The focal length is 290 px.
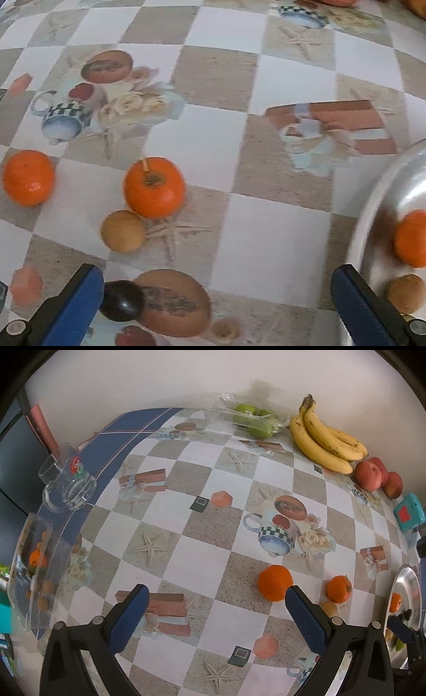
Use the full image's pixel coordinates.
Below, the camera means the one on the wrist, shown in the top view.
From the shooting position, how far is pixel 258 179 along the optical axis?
183 millimetres

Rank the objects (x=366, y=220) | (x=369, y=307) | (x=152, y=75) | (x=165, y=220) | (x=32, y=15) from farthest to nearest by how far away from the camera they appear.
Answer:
(x=32, y=15) → (x=152, y=75) → (x=165, y=220) → (x=366, y=220) → (x=369, y=307)

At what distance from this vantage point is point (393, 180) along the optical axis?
144 mm

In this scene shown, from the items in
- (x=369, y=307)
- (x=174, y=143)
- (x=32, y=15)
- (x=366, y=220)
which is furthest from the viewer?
(x=32, y=15)

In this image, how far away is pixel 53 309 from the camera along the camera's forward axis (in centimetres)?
7.2

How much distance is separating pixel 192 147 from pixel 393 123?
0.158 metres

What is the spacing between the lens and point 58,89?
0.229 meters

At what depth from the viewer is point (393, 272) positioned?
15.1cm

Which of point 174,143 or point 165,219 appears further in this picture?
point 174,143

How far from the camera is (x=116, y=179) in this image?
0.621 feet

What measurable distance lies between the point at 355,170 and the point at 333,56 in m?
0.109

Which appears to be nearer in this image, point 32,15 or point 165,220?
point 165,220

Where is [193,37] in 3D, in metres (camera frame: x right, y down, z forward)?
(-0.017, -0.120, 0.237)

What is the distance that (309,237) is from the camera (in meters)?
0.166

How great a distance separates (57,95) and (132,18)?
4.35 inches

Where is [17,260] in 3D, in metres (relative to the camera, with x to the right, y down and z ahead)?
(-0.142, 0.061, 0.167)

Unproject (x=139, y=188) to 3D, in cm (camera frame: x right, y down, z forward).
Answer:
(-4.0, 0.8, 15.3)

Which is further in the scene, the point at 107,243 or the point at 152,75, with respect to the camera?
the point at 152,75

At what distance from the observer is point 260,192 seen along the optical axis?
18.0 cm

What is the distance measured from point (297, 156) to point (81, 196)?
0.493 feet

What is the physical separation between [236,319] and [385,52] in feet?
0.869

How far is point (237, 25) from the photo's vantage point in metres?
0.241

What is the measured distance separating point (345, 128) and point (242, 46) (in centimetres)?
11.0
